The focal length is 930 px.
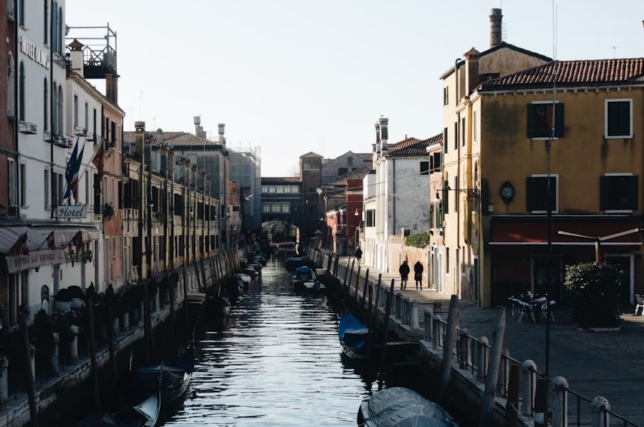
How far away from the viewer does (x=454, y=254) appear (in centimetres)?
3985

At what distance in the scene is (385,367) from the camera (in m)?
27.3

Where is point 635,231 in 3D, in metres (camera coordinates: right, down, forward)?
(10.92, 0.62, 32.68)

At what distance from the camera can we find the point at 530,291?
33.3 meters

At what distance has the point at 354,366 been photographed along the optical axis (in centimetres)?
2996

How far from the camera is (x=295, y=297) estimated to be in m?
59.3

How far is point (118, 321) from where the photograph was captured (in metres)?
28.2

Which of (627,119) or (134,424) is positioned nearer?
(134,424)

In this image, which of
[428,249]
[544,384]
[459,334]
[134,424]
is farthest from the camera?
[428,249]

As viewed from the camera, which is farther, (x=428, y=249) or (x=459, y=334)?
(x=428, y=249)

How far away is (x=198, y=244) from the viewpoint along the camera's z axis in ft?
251

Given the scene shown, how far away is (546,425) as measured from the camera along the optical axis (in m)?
11.0

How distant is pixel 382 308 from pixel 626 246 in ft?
30.6

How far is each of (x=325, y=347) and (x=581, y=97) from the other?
1301cm

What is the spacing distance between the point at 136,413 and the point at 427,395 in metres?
8.21

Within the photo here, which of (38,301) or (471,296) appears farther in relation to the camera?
(471,296)

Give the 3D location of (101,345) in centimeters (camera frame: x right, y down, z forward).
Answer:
(-597, 358, 2480)

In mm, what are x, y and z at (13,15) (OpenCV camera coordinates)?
(-8901, -5708, 26519)

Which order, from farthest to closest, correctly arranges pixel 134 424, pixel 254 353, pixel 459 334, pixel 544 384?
pixel 254 353, pixel 459 334, pixel 134 424, pixel 544 384

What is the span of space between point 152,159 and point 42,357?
41.9 m

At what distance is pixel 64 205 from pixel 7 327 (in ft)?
25.0

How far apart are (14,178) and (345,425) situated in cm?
1239

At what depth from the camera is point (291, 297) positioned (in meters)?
59.2
